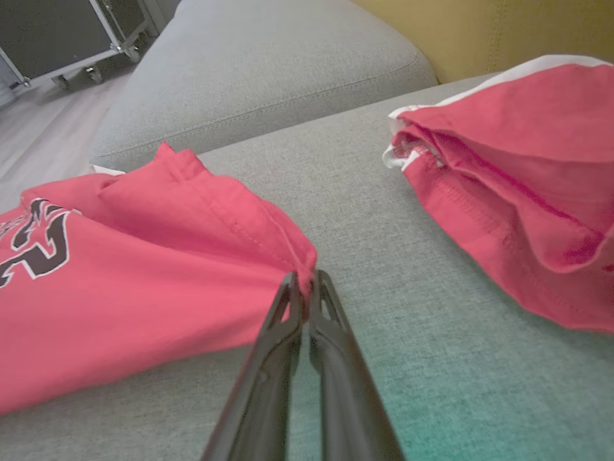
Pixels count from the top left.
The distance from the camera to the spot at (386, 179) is 20.2 cm.
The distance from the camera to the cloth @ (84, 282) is 16.6 cm.
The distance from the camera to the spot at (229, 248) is 14.9 cm.
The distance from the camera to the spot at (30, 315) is 15.6 cm.
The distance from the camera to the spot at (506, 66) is 41.9 cm.
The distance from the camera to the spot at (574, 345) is 11.3 cm.
